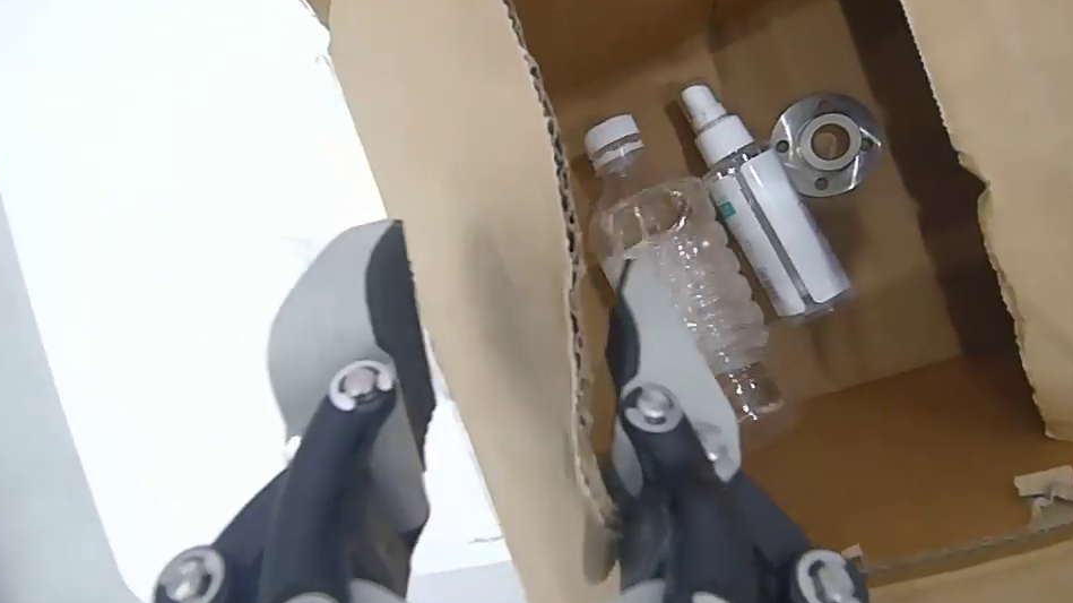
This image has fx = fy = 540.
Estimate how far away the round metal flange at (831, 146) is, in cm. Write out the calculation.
Physical size: about 5.7 cm
Endpoints: (804, 98), (855, 188)
Apparent size = sqrt((855 - 804)^2 + (188 - 98)^2) = 103 px
Depth = focal length * physical size / apparent size = 540 * 5.7 / 103 = 29.9 cm
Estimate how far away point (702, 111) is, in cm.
29.5
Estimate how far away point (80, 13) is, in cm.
42.9
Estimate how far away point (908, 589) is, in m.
0.135
